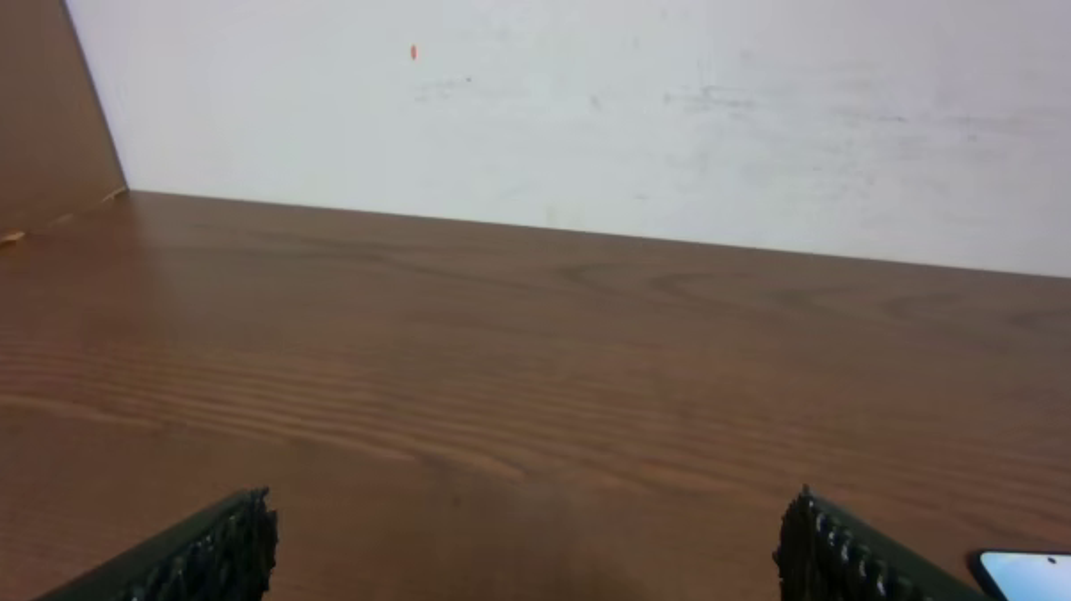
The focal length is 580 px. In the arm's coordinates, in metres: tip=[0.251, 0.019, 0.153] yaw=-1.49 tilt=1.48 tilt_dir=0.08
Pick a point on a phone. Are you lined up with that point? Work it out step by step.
Phone: at (1045, 584)
Going straight down, the gripper lands: below the picture
Error right in the picture ~ 0.247 m
Error up in the picture ~ 0.102 m
Picture right, in the arm's axes = (cos(yaw), sin(yaw)) = (cos(-1.49), sin(-1.49)) = (0.081, -0.997)
Picture up, in the arm's axes = (-sin(yaw), cos(yaw)) = (0.997, 0.081)
Move = error right * picture right + error up * picture up = 0.247 * (0.081, -0.997) + 0.102 * (0.997, 0.081) = (0.122, -0.238) m
New position = tip + move = (0.251, 0.019) + (0.122, -0.238) = (0.373, -0.219) m
Distance to move = sqrt(0.122**2 + (-0.238)**2) = 0.267 m
Lined up (within 0.02 m)? 0.267 >= 0.02, so no
